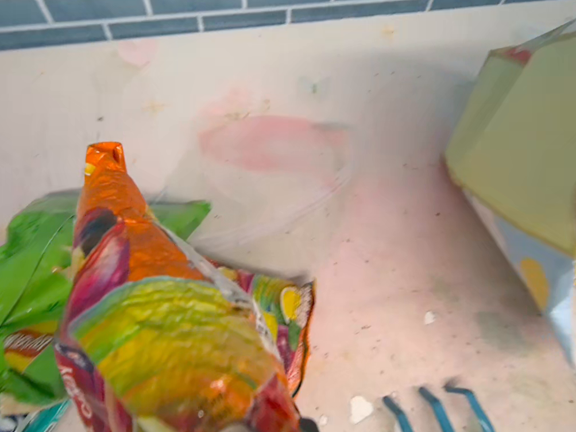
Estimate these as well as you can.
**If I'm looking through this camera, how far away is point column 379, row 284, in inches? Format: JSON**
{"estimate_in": 14.4}

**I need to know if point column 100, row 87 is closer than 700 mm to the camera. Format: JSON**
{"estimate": true}

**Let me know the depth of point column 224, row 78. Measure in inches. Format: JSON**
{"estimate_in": 18.4}

